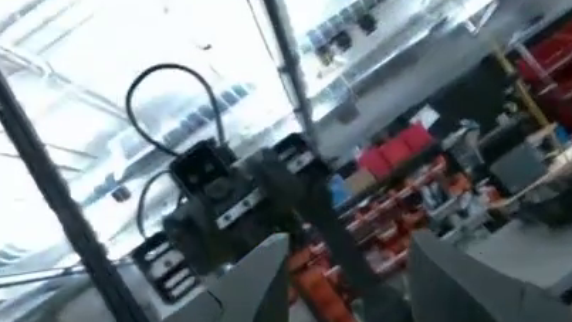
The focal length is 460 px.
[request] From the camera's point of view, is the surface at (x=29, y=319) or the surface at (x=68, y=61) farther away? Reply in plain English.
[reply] The surface at (x=29, y=319) is deeper.
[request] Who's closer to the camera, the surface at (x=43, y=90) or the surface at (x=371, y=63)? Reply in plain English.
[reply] The surface at (x=43, y=90).
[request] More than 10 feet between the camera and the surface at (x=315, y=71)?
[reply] yes
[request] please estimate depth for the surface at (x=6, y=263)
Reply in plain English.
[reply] I'd say 15.2 feet.
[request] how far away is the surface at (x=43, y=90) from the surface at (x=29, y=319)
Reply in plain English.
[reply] Roughly 9.0 feet.
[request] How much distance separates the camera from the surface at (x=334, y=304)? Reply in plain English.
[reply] Approximately 8.8 feet.
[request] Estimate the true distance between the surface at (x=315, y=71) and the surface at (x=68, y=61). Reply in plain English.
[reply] The distance is about 7.5 feet.
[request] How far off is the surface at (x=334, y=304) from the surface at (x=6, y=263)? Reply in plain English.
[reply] Roughly 12.1 feet.
